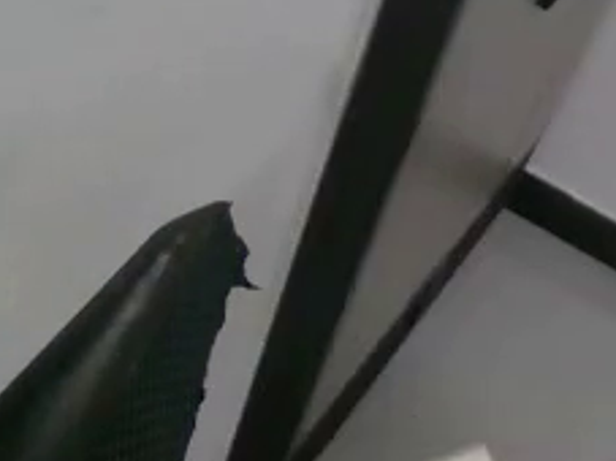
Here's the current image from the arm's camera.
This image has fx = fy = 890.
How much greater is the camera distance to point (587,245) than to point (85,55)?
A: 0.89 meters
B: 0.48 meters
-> A
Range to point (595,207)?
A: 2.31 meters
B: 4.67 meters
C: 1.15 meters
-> C
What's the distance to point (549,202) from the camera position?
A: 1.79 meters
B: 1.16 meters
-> B
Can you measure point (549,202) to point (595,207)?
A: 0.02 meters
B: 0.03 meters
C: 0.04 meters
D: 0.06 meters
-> D
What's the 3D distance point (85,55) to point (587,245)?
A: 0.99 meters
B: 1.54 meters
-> A
